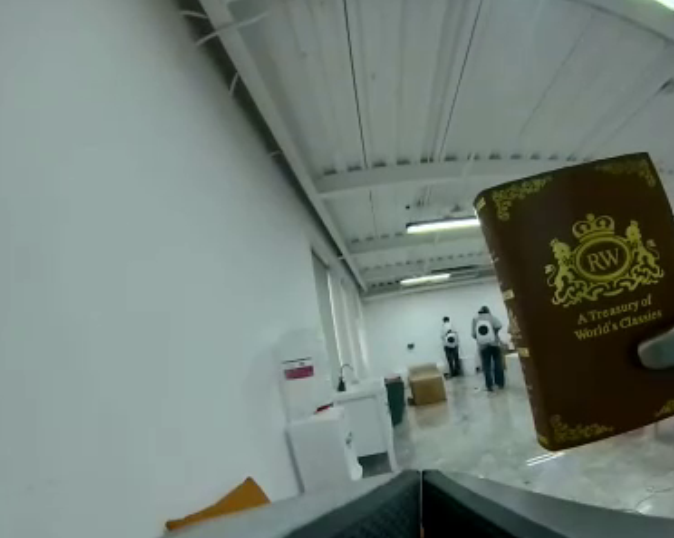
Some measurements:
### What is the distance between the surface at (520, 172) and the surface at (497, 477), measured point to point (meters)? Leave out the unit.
2.92

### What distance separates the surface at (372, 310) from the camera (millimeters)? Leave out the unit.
4678

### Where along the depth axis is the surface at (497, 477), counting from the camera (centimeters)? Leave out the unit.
139

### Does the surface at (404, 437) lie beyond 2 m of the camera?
Yes.

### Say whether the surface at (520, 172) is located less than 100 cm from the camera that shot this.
No.

